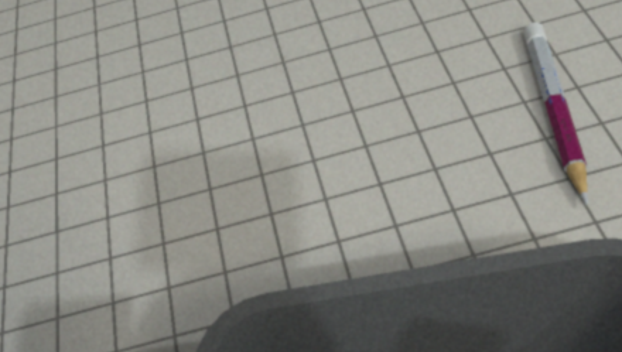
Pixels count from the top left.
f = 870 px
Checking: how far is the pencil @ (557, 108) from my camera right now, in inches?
It's roughly 15.5 inches from the lens.
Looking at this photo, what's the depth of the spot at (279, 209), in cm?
That's 39.2 centimetres.
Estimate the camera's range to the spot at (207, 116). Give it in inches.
Roughly 17.4 inches from the viewpoint.
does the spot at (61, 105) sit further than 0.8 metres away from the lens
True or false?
false
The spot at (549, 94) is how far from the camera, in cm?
The camera is 40.0 centimetres from the spot at (549, 94).
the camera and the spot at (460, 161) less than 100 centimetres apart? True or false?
true
